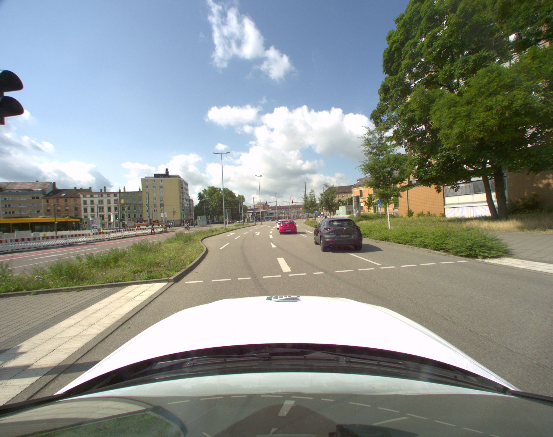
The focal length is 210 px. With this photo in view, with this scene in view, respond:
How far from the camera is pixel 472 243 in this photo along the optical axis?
23.1ft

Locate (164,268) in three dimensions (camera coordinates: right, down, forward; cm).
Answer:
(-368, 159, 655)

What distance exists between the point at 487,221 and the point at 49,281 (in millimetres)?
21262

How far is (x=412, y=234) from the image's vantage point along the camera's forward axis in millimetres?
9572

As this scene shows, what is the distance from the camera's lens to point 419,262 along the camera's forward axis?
6541 millimetres

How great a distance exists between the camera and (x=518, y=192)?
20.6 m

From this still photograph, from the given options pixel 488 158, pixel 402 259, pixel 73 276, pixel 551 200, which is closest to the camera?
pixel 73 276

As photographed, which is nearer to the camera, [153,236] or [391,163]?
[391,163]

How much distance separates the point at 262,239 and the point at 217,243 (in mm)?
3394

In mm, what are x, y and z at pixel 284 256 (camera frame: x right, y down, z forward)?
(179, 1583, 8539)

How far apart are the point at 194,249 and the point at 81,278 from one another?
419 centimetres

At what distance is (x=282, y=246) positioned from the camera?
11.4 m

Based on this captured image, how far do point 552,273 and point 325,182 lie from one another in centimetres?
1946

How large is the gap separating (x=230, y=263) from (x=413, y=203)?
31666mm

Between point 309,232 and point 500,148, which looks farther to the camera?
point 309,232

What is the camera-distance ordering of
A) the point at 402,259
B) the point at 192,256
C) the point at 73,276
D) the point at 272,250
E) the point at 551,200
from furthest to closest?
1. the point at 551,200
2. the point at 272,250
3. the point at 192,256
4. the point at 402,259
5. the point at 73,276

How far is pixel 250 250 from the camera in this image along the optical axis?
10.2 m

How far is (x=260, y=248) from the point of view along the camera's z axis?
35.8ft

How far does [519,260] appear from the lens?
602cm

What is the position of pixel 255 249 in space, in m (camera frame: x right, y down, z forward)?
(-1.32, 1.66, 10.85)

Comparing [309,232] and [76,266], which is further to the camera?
[309,232]

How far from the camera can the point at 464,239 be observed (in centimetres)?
722

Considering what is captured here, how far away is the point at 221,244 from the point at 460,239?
38.4 ft
